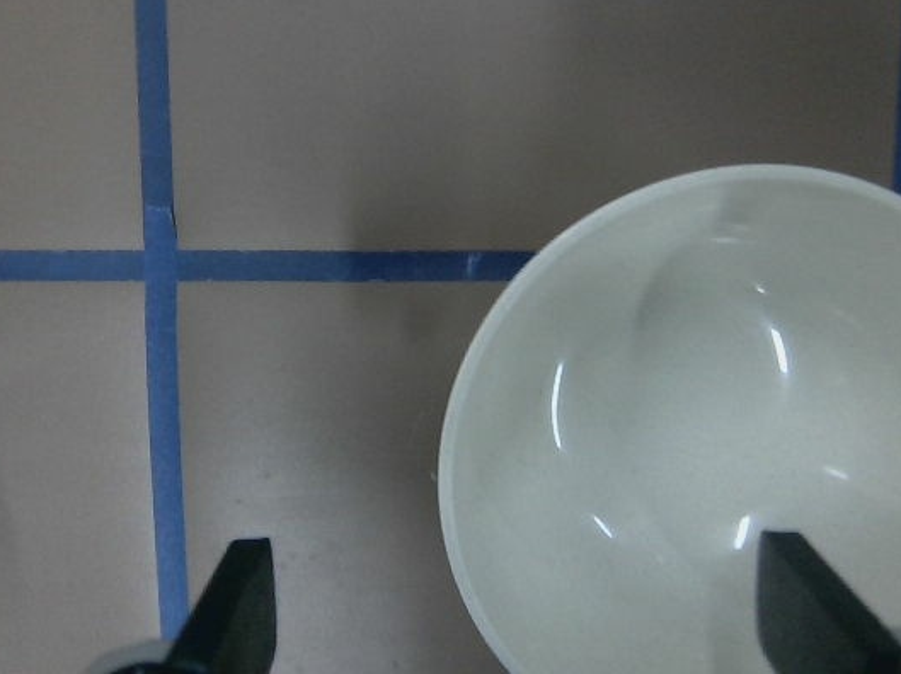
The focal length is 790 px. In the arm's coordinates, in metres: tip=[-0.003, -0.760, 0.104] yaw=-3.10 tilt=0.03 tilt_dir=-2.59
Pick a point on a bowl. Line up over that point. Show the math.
Bowl: pixel (745, 351)
Going straight down, the gripper lands at: (482, 414)
Offset right in the image ≈ 0.083 m
Offset up in the image ≈ 0.020 m
Image right, in the arm's axes = (cos(yaw), sin(yaw)) = (cos(-3.10), sin(-3.10)) = (-0.999, -0.042)
Image up, in the arm's axes = (-sin(yaw), cos(yaw)) = (0.042, -0.999)
Move = offset right * image right + offset up * image up = 0.083 * (-0.999, -0.042) + 0.020 * (0.042, -0.999) = (-0.082, -0.023) m
Goal = tip + move = (-0.003, -0.760) + (-0.082, -0.023) = (-0.085, -0.783) m
Length of the move = sqrt((-0.082)^2 + (-0.023)^2) = 0.085 m
Lined up before the move (within 0.02 m)? 0.085 >= 0.02, so no
